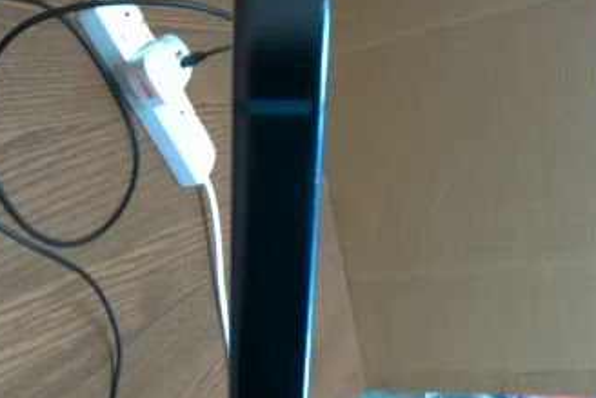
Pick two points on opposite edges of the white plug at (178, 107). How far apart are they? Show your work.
Real size ≈ 19.0 cm
Edges: (114, 5), (213, 164)
Size in the image = √((213 − 114)² + (164 − 5)²) = 187 px
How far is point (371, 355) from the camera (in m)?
1.08
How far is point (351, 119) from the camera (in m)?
0.96
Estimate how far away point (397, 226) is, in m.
0.98
